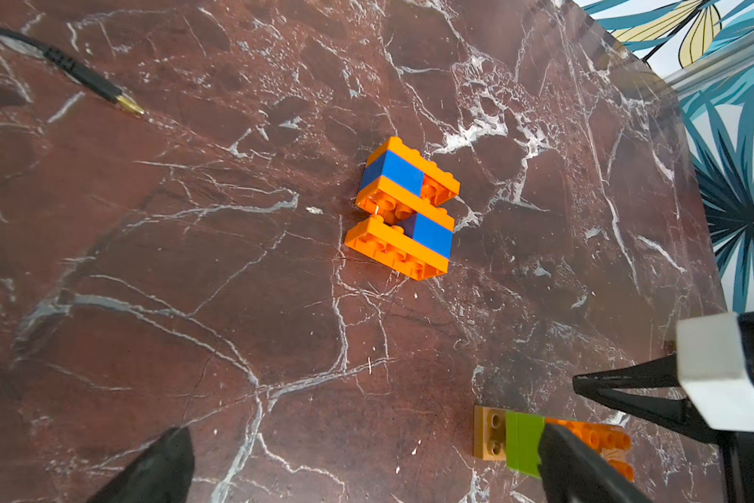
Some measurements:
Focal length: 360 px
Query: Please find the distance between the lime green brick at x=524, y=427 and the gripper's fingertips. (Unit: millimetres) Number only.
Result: 177
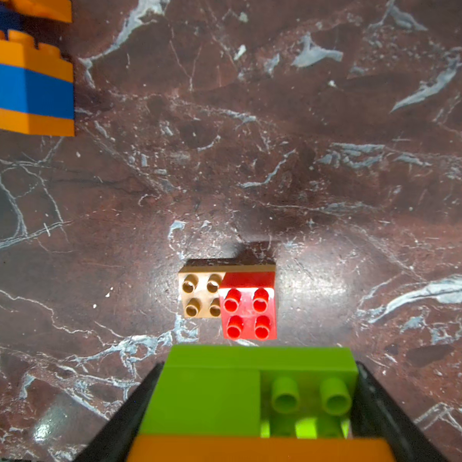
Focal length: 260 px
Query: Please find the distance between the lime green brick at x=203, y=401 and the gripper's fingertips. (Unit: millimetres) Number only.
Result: 26
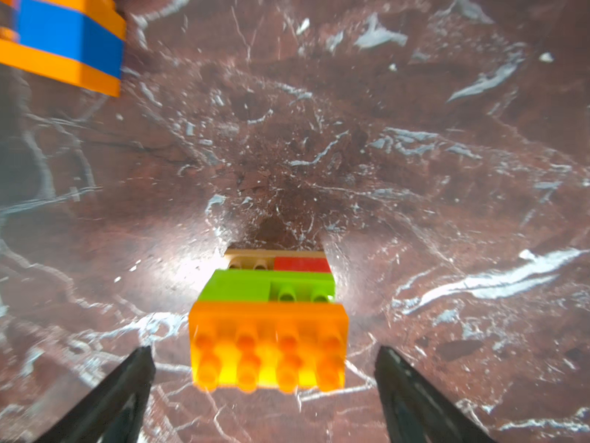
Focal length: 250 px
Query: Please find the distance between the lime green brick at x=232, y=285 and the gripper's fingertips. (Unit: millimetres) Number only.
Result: 35
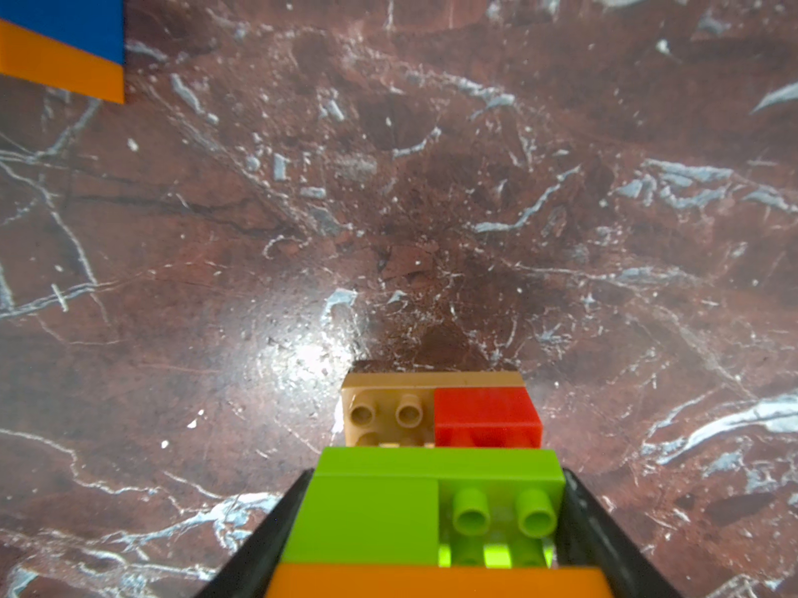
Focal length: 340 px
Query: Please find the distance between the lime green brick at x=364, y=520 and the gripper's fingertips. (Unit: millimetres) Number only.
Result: 27
